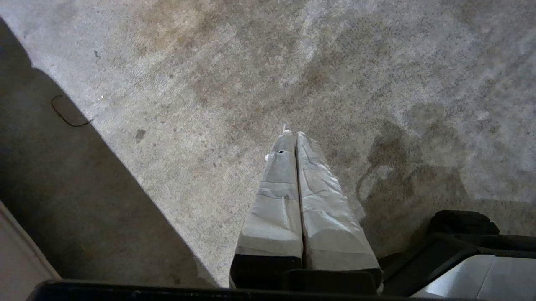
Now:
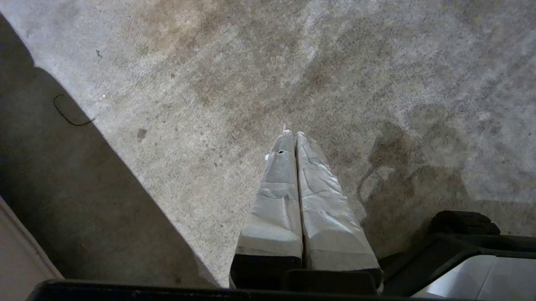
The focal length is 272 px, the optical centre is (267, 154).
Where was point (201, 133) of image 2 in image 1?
[199, 133]
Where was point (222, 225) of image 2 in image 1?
[222, 226]
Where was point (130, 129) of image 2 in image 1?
[129, 130]
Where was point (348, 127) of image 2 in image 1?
[347, 127]
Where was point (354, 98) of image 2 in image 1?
[352, 98]
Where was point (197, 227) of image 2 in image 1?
[196, 228]
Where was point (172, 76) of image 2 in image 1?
[171, 76]
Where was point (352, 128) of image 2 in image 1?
[351, 128]
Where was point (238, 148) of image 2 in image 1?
[236, 148]
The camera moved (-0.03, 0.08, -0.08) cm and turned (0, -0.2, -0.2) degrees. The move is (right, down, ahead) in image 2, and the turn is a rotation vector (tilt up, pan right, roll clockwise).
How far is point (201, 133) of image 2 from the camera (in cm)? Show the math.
Match in image 1: (199, 133)
Lens distortion: small
Corrected for the turn = (199, 133) rotated by (0, 0.2, 0.2) degrees = (200, 133)
Shift in x = 200 − 201 = -1 px, too small to triangulate
Estimated depth ≈ 57.1 cm
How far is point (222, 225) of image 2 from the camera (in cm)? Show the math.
Match in image 1: (222, 226)
Lens distortion: small
Corrected for the turn = (222, 226) rotated by (0, 0.2, 0.2) degrees = (223, 226)
Shift in x = 223 − 222 = 1 px, too small to triangulate
Estimated depth ≈ 57.6 cm
